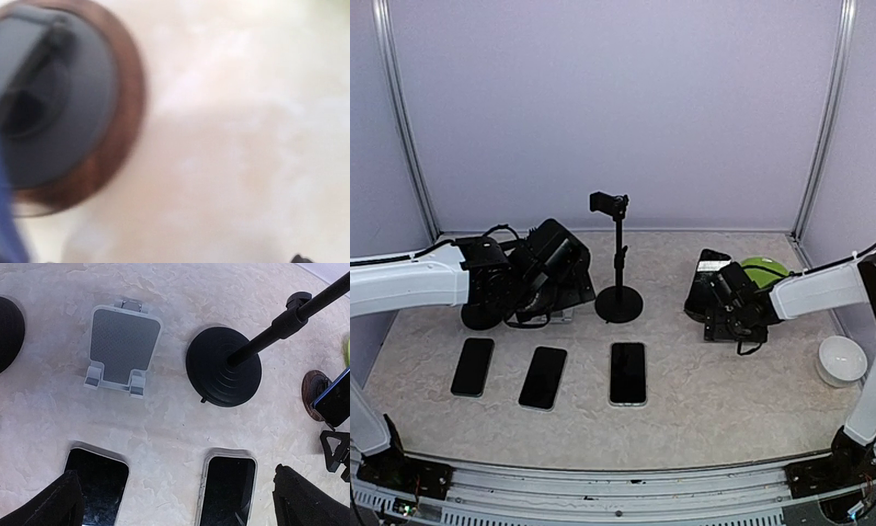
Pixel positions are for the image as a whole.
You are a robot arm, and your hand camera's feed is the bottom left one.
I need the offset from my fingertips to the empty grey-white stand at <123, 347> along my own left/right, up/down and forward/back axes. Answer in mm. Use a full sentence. To bring the fingertips to the empty grey-white stand at <123, 347>, the gripper must move 49mm to the left, 13mm up and 138mm forward.
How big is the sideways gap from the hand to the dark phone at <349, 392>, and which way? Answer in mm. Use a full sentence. I need to move sideways to line up with the dark phone at <349, 392>, and the move is 259mm to the right.
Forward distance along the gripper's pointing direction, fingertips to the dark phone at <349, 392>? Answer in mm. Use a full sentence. To be level with the dark phone at <349, 392>, the gripper must still advance 165mm.
